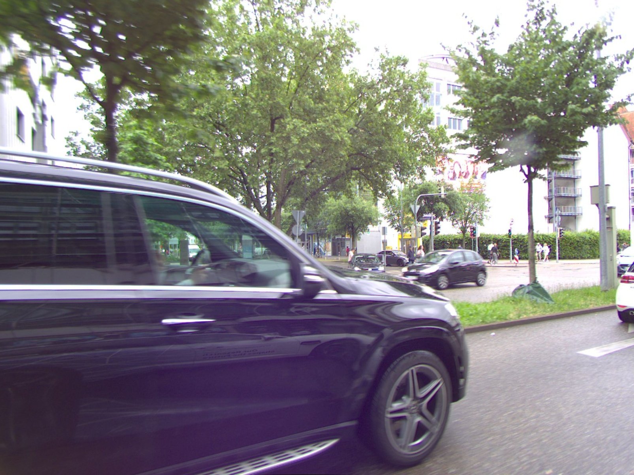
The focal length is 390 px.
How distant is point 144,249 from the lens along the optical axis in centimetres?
292

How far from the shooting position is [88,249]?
176 cm

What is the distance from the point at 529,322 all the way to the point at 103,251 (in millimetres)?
7731

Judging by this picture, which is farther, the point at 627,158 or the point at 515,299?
the point at 627,158

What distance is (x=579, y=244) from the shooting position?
133ft

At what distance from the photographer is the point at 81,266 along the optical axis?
170 centimetres

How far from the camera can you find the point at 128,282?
2.61m

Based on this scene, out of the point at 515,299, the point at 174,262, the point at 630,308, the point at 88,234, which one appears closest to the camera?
the point at 88,234

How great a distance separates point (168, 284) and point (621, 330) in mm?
8063

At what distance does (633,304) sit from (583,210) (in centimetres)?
6805

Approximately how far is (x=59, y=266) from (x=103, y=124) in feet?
10.9

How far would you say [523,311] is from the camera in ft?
26.8

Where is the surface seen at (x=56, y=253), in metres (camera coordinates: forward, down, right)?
(1.82, 0.07, -1.24)

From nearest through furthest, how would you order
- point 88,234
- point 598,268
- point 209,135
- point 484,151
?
point 88,234 → point 209,135 → point 484,151 → point 598,268

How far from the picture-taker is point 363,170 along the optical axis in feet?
108

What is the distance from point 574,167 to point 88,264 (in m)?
77.8

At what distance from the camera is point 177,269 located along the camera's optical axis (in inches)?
114

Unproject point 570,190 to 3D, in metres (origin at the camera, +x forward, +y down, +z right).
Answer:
(63.54, -7.15, 40.26)

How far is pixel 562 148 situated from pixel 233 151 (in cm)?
1461

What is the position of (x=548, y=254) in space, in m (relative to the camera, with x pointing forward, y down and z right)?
(40.23, 1.67, 23.38)

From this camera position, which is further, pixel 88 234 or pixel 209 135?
pixel 209 135

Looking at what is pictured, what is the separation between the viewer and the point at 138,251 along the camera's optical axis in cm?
294

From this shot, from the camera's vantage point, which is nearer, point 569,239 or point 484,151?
point 484,151
